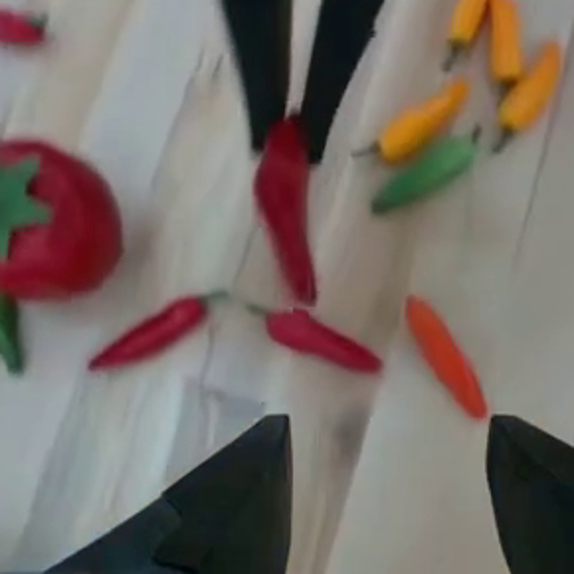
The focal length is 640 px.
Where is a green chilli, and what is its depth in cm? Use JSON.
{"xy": [446, 161], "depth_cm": 29.0}
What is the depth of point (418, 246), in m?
0.29
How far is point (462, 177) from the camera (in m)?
0.30
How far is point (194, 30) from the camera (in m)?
0.32
